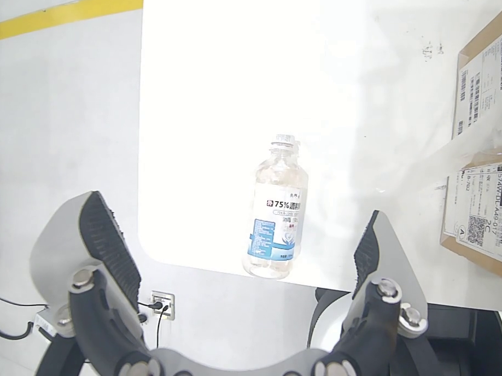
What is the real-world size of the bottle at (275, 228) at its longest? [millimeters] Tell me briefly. The estimate for the length of the bottle at (275, 228) is 178 mm.
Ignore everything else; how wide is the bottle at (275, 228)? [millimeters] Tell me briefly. The span of the bottle at (275, 228) from edge to edge is 66 mm.
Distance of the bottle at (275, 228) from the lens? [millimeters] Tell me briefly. The depth of the bottle at (275, 228) is 313 mm.
